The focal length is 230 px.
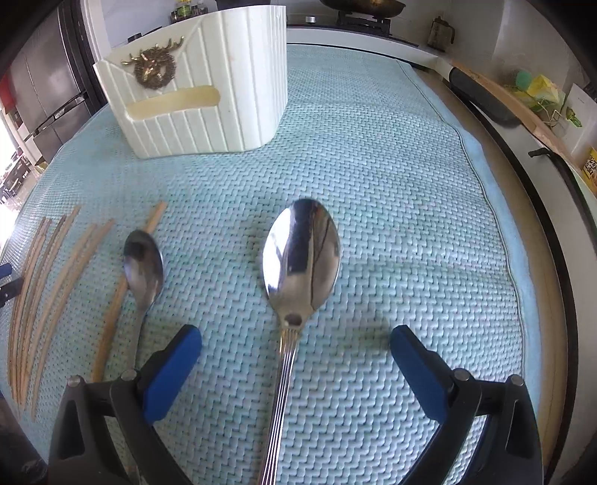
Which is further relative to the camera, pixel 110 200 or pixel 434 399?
pixel 110 200

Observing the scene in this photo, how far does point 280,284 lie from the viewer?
0.115 m

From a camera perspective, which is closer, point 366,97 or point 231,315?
point 231,315

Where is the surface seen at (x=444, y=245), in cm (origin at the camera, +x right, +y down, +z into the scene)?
(10.6, -0.9, 13.7)

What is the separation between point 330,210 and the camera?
0.150m

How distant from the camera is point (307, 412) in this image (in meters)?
0.095

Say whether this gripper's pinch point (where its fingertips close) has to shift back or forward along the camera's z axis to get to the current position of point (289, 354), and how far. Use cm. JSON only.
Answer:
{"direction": "back", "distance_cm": 2.1}

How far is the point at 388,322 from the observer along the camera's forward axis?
11.5 cm

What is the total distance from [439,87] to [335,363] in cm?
55.6

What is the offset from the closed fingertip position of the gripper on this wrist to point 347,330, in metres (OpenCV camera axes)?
(0.026, 0.002, -0.015)

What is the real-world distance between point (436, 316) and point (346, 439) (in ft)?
0.283

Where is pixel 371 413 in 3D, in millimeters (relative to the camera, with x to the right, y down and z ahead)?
(39, 79, 93)

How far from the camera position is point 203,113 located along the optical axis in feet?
0.460

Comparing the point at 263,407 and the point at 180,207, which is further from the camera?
the point at 180,207

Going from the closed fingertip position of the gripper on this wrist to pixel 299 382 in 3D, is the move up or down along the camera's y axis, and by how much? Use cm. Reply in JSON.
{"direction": "down", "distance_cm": 2.5}

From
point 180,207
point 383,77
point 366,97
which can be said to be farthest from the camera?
point 383,77

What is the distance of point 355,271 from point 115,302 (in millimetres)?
155

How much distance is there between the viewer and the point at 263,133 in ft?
0.555

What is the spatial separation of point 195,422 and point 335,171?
0.631 feet

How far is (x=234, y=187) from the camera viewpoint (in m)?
0.159

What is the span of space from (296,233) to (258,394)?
84 mm

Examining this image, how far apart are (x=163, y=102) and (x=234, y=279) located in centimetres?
15.2

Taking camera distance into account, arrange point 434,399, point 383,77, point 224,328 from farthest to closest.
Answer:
point 383,77 > point 224,328 > point 434,399

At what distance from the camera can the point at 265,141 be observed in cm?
17.9

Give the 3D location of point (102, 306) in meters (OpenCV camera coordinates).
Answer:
(-0.134, 0.034, 0.115)

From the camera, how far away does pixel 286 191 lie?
15.7cm

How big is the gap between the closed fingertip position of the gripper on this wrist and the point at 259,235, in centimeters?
5.6
